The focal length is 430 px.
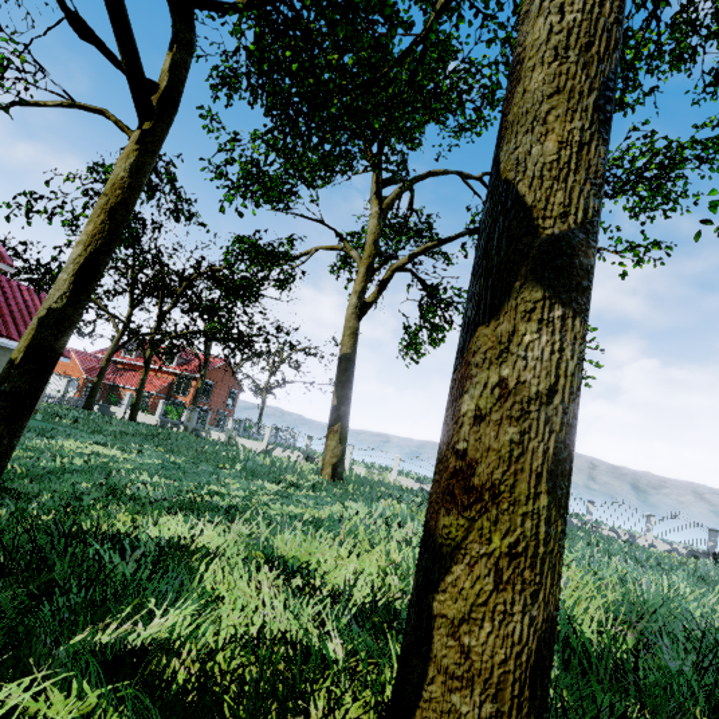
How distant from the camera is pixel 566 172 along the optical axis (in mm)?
2866

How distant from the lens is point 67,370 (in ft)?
154

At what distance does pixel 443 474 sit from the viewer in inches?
116

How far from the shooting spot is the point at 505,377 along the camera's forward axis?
108 inches

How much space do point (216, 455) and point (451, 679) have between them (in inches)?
810

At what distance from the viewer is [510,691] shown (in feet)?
8.06

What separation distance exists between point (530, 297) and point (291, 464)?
65.6ft

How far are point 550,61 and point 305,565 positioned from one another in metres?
7.25

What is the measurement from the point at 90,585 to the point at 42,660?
954 millimetres

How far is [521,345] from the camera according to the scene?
2.71 metres

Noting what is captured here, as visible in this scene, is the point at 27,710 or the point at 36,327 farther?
the point at 36,327

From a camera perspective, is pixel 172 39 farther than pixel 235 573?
Yes

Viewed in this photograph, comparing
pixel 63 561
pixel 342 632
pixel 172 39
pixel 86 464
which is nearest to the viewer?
pixel 342 632

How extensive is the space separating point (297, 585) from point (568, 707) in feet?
11.2

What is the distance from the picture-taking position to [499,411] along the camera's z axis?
270 centimetres

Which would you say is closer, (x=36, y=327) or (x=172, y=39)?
(x=36, y=327)

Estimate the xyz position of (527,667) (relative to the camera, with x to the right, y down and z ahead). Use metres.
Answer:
(1.00, 1.82, 2.49)

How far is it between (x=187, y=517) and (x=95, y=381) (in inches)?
1268

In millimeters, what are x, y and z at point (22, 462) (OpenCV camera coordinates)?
(-7930, 2430, 10157)

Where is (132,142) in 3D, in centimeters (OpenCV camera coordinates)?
(-475, -453, 912)

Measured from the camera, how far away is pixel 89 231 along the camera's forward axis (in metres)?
8.36

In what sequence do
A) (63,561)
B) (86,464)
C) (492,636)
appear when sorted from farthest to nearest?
(86,464), (63,561), (492,636)

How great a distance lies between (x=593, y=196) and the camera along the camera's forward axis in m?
2.90
